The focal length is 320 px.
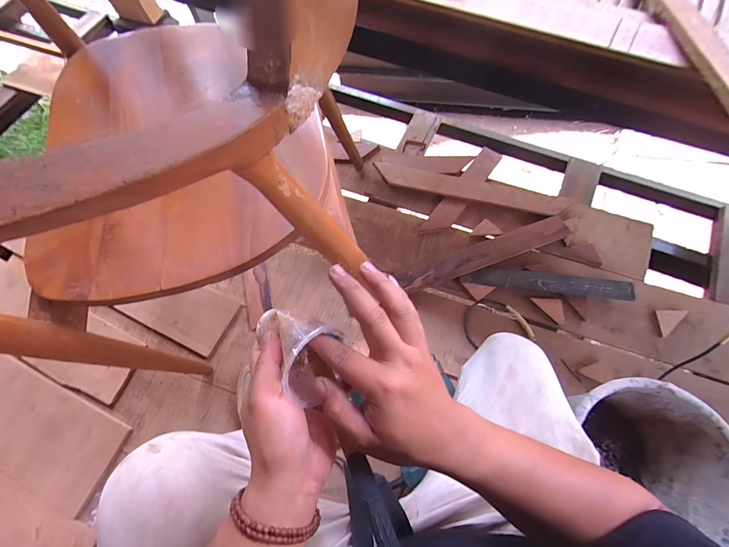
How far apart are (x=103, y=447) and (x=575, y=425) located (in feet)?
3.110

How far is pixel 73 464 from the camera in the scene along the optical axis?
0.710m

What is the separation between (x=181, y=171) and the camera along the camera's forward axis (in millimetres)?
193

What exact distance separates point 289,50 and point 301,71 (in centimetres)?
1.8

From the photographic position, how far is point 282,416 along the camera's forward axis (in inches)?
9.46

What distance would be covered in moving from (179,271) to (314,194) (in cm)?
19.2

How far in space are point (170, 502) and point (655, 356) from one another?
37.19 inches

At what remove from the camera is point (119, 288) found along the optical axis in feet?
1.210

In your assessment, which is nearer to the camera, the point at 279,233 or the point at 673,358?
the point at 279,233

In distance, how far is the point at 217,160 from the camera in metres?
0.201

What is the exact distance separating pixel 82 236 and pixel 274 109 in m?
0.355

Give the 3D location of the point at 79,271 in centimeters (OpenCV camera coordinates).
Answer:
(-34.3, -0.3, 38.1)

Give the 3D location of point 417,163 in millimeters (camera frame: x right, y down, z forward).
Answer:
(158, -329, 950)

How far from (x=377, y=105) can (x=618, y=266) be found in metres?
0.874

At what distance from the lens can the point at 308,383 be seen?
277 mm

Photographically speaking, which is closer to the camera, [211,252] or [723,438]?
[211,252]

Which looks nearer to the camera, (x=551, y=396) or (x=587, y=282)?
(x=551, y=396)

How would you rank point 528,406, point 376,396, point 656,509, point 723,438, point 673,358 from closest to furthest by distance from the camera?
point 376,396
point 656,509
point 528,406
point 723,438
point 673,358

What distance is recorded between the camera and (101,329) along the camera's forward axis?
80.5 cm

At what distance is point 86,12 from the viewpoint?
4.035ft

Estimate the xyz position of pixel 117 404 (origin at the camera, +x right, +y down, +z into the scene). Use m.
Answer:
(-0.588, 0.312, 0.754)

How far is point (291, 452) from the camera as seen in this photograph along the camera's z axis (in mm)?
237

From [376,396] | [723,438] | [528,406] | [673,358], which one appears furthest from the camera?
[673,358]
